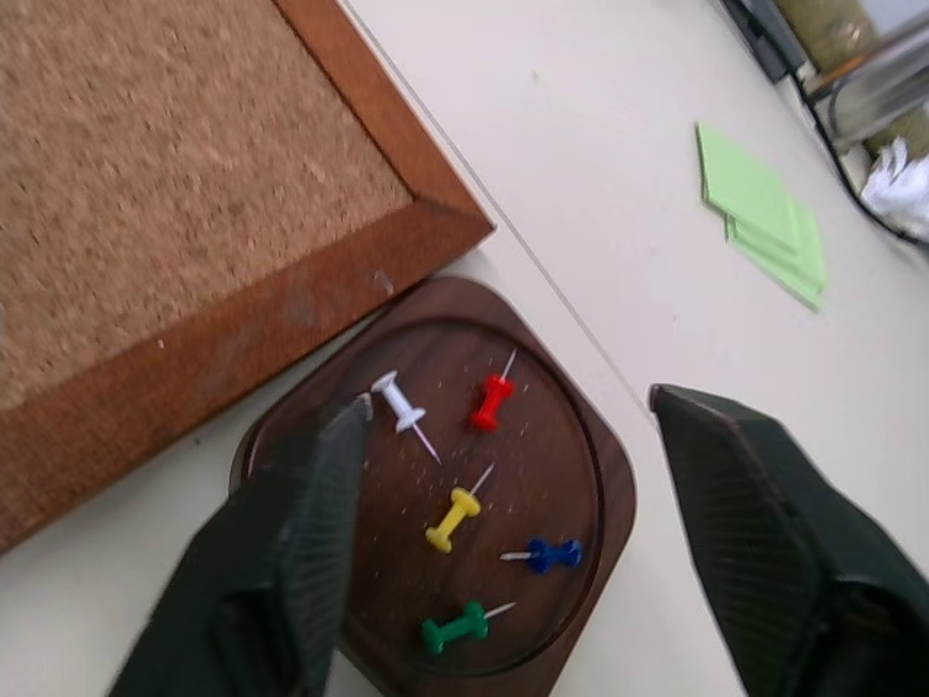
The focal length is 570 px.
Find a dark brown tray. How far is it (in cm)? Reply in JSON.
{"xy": [559, 485], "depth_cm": 17.2}
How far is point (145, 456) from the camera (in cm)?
10.8
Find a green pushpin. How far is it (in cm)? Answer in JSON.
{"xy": [472, 623], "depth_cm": 14.0}
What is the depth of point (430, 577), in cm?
14.1
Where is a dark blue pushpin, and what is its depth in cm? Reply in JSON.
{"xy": [540, 555], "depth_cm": 15.8}
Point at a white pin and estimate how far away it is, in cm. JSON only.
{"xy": [408, 414], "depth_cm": 14.9}
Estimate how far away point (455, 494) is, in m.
0.15
